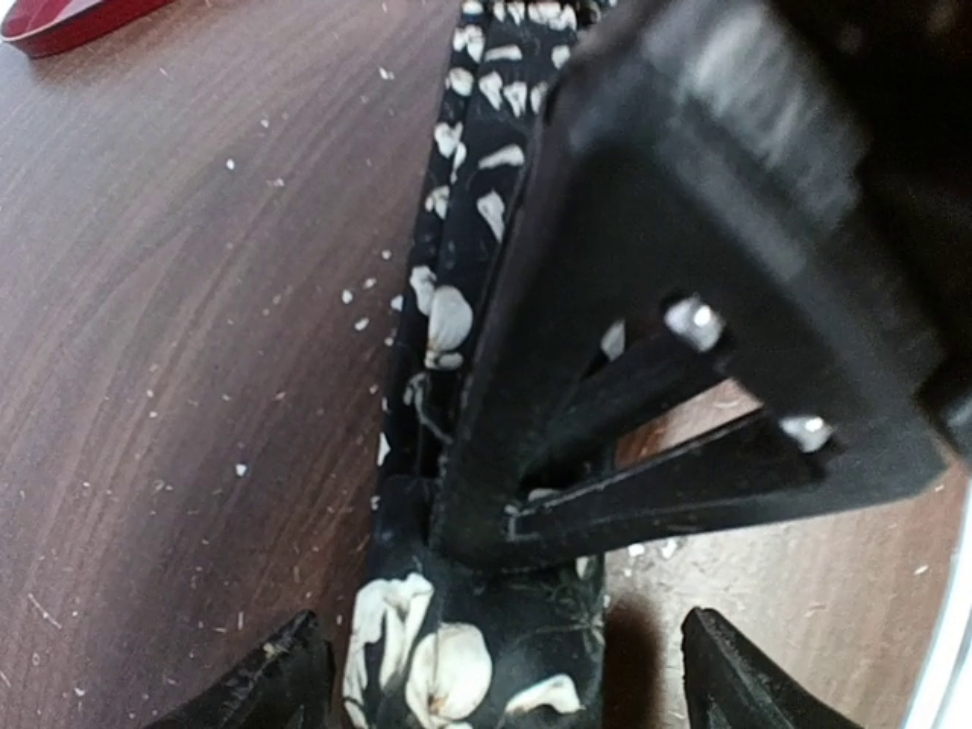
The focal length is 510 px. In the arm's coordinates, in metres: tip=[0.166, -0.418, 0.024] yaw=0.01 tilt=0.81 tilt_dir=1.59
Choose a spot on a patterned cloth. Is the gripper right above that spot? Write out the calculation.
Patterned cloth: pixel (457, 649)
Spot straight below the gripper: (505, 639)
Gap right in the image ≈ -0.008 m
Gap up in the image ≈ 0.000 m
Image right, in the arm's axes = (cos(yaw), sin(yaw)) = (cos(0.01), sin(0.01)) = (1.000, 0.010)
Image up, in the arm's axes = (-sin(yaw), cos(yaw)) = (-0.010, 1.000)
Move = gap right × image right + gap up × image up = -0.008 × (1.000, 0.010) + 0.000 × (-0.010, 1.000) = (-0.008, 0.000) m
New position = tip + move = (0.166, -0.418) + (-0.008, 0.000) = (0.158, -0.418) m
Distance to move = √((-0.008)² + 0.000²) = 0.008 m
Lined up (within 0.02 m)? 0.008 < 0.02, so yes
